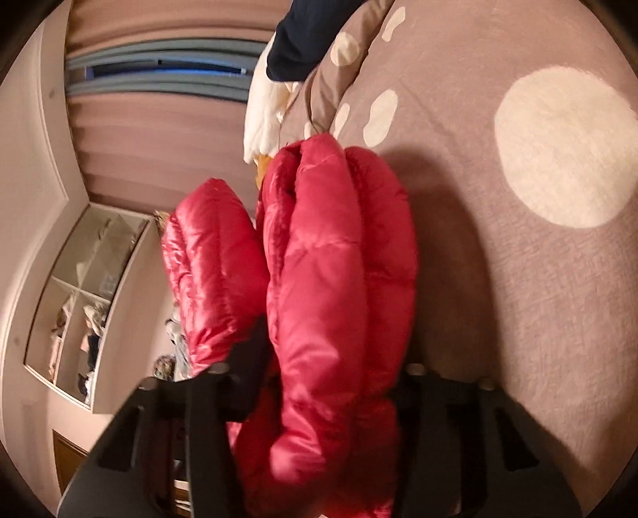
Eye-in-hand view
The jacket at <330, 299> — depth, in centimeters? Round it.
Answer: 7
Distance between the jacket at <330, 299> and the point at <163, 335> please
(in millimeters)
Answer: 1935
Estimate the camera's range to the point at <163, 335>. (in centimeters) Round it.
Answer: 150
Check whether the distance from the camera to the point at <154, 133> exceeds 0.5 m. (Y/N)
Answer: Y.
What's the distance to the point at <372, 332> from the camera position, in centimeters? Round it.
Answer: 8
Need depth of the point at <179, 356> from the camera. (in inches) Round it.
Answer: 52
